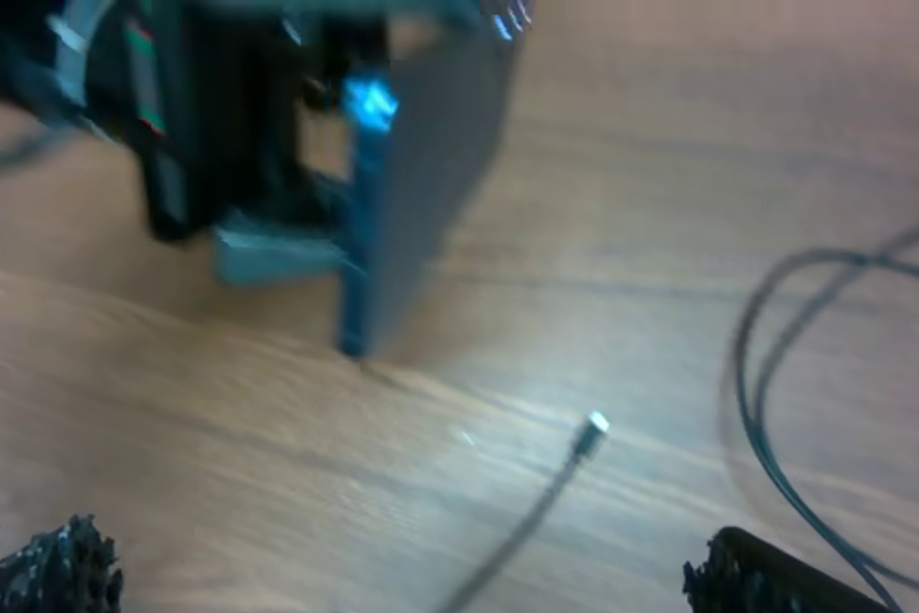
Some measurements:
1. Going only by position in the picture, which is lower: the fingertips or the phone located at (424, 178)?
the fingertips
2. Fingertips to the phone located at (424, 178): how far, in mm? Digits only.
102
